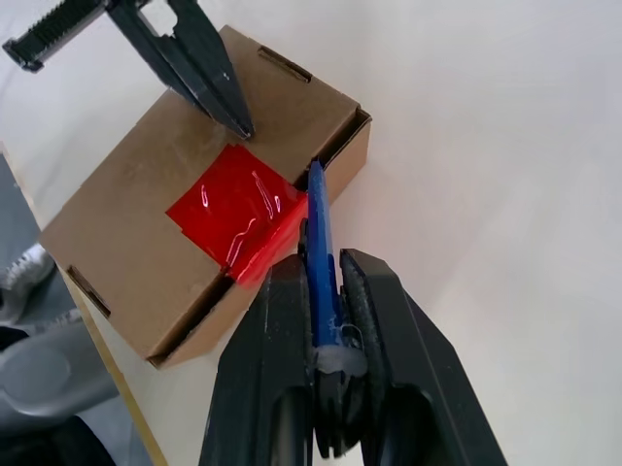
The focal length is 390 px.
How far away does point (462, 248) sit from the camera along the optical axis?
19.5 centimetres

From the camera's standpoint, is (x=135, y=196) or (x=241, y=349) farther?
(x=135, y=196)

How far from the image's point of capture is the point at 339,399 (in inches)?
2.42

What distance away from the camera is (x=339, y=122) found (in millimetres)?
161

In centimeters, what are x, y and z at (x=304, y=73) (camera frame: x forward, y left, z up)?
(16.9, 0.1, 7.0)

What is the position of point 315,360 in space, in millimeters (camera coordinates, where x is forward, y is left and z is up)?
(64, -1, -21)

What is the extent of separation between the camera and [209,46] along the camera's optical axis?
15.2 centimetres

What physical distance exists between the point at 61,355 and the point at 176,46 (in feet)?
1.16

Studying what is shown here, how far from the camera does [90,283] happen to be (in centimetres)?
16.5

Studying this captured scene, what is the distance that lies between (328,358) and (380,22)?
238mm

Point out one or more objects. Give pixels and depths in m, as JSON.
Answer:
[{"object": "blue cutter", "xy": [321, 255], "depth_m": 0.083}]

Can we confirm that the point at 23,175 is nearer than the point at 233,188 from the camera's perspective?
No

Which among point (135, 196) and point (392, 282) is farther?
point (135, 196)

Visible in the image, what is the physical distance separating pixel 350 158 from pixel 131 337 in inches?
4.83

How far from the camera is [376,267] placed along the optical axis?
3.18 inches

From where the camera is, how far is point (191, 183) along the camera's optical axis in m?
0.17

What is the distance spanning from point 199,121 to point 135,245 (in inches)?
2.43

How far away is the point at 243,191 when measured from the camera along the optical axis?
0.526 feet
